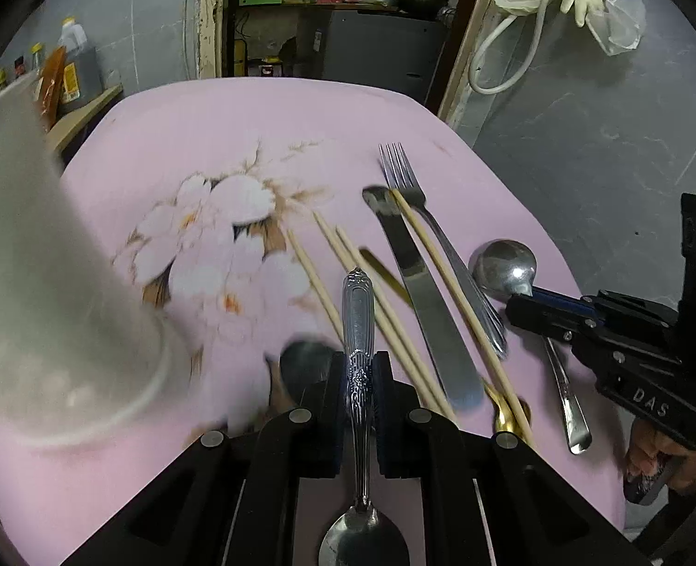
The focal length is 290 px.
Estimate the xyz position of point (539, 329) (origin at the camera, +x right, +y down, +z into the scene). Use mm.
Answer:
(101, 24, 124)

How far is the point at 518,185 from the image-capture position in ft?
2.31

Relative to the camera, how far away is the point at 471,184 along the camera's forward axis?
0.739 ft

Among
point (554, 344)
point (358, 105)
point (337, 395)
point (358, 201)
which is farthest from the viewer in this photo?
point (358, 105)

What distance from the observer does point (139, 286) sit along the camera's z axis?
133 millimetres

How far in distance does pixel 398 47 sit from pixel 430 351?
117.5 centimetres

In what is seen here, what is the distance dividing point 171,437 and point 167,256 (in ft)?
0.34

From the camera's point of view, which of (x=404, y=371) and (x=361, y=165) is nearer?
(x=404, y=371)

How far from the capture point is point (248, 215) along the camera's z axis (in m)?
0.17

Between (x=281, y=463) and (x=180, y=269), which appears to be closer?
(x=281, y=463)

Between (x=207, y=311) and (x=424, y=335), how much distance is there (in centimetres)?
11.2

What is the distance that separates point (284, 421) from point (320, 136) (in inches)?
9.40

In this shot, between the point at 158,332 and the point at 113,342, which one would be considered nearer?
the point at 113,342

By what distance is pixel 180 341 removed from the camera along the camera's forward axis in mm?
115

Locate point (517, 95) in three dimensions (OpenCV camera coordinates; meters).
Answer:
(0.494, -0.559, 0.597)

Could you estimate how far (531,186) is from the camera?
65.6 centimetres

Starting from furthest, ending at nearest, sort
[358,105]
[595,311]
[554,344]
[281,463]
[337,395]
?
[358,105], [554,344], [595,311], [337,395], [281,463]

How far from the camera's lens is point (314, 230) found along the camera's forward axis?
17.4 cm

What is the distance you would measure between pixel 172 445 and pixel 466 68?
3.192 feet

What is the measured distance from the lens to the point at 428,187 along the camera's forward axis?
21.3 cm

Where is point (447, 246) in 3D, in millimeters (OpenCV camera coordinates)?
(66, -24, 179)

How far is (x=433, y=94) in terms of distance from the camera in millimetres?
787

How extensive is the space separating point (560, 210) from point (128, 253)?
0.84 m
